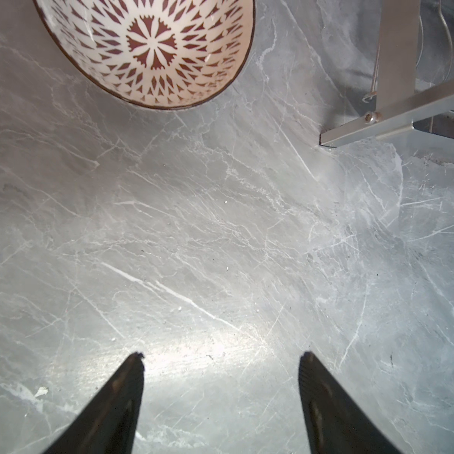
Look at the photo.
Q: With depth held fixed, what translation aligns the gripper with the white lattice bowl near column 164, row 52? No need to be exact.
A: Left 4 cm / up 11 cm.
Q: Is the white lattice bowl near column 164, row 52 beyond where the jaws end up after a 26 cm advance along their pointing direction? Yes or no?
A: No.
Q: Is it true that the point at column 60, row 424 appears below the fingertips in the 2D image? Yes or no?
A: Yes.
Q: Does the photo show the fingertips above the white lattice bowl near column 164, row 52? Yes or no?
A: No.
